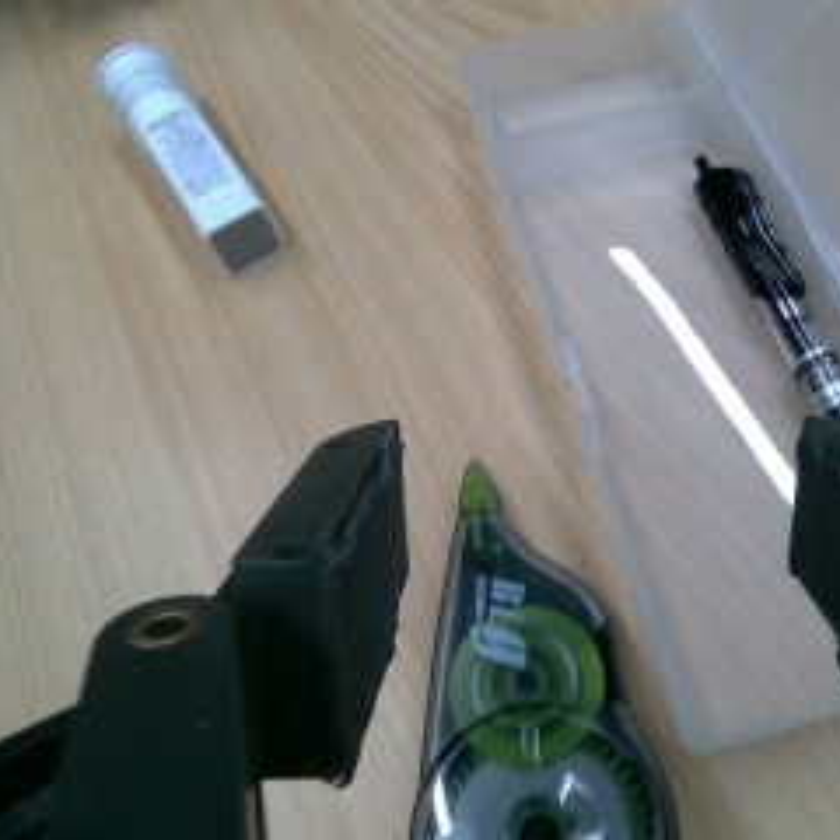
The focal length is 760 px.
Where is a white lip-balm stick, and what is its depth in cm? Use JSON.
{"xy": [138, 78], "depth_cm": 23.7}
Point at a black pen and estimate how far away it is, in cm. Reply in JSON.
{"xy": [726, 194], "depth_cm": 21.5}
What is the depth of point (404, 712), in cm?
16.3
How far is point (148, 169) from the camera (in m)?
0.253
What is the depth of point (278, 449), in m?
0.197
